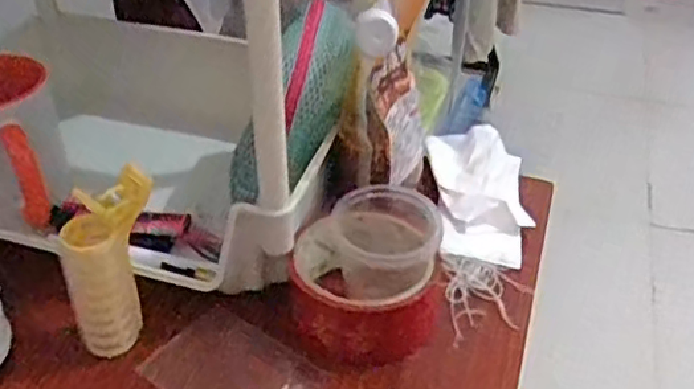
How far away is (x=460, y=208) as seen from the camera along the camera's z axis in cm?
53.3

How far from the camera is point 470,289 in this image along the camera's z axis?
19.05 inches

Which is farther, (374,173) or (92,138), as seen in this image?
(92,138)

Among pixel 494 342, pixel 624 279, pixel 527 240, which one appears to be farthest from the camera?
pixel 624 279

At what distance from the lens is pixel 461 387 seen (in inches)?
16.74

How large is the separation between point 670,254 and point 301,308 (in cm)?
143.6

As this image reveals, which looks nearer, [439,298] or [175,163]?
[439,298]

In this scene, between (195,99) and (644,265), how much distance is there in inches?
53.48

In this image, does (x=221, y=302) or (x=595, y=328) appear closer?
(x=221, y=302)

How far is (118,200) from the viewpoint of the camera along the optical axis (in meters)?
0.40

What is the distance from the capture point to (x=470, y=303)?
0.48 metres

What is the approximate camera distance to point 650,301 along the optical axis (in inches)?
68.54

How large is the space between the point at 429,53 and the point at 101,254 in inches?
70.79

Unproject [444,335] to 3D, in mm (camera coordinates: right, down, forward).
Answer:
(59, 85, 459)

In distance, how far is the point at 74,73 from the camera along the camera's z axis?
0.64m

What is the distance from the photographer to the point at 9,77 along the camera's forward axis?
51.7cm

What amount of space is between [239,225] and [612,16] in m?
2.33

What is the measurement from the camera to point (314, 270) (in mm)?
489

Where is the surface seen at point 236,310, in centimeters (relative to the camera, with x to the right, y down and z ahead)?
(-6.9, 7.2, 46.8)

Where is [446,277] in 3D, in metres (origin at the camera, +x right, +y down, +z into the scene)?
(0.065, 0.054, 0.492)

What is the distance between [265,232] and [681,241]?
1470 millimetres

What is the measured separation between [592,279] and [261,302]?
5.531 ft

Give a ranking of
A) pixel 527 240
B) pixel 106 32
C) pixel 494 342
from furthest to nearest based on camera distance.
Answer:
pixel 106 32 → pixel 527 240 → pixel 494 342
